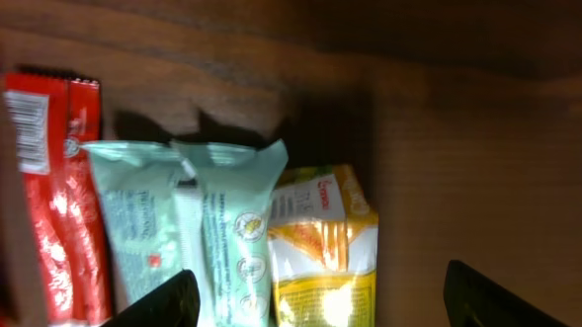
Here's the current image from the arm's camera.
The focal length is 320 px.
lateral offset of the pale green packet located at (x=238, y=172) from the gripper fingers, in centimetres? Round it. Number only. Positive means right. -3
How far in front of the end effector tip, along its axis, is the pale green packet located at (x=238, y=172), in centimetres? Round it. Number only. 5
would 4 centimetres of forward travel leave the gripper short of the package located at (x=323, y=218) no
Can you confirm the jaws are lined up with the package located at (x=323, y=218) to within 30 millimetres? yes
